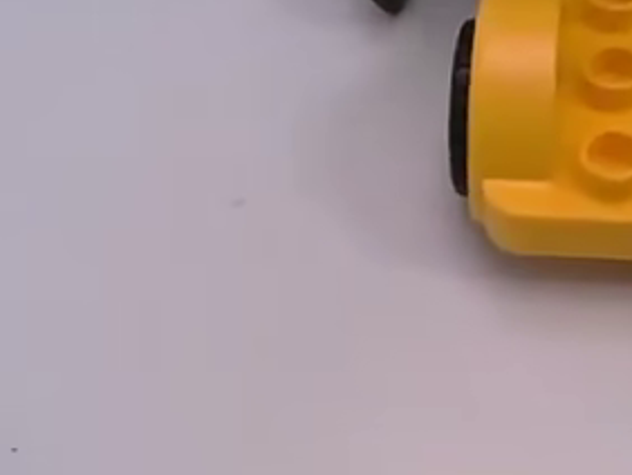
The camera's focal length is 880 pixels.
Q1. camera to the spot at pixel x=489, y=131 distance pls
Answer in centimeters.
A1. ~11.7 cm

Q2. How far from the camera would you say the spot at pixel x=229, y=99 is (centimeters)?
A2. ~16.5 cm

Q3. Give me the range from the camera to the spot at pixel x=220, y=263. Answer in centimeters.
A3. ~14.4 cm

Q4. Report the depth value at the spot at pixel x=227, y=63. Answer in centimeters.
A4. ~17.0 cm

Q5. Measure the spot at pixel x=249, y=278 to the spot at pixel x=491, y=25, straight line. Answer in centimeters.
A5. ~5.3 cm

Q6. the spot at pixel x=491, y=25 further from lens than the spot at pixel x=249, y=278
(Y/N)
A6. N

